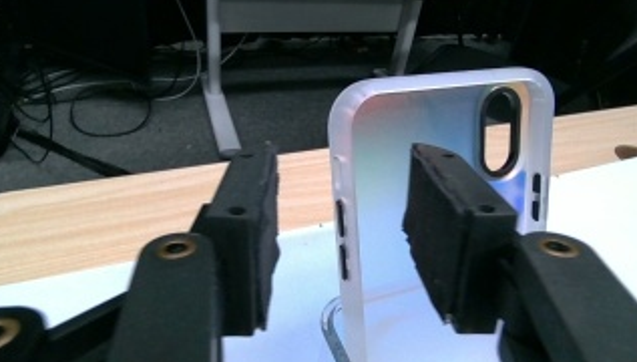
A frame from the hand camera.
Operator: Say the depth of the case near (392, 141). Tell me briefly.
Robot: It's about 11.9 cm away.
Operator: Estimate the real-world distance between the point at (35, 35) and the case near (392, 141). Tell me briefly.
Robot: 171.1 cm
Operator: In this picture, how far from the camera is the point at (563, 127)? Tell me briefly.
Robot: Around 44.2 cm.
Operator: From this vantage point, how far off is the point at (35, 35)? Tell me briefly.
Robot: Looks like 144.4 cm.
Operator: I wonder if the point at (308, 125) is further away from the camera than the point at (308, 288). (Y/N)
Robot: Y
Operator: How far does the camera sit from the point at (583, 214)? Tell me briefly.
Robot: The depth is 30.4 cm.
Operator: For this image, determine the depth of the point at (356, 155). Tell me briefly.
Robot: Around 12.1 cm.
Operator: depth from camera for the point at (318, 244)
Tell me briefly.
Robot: Depth: 25.0 cm.
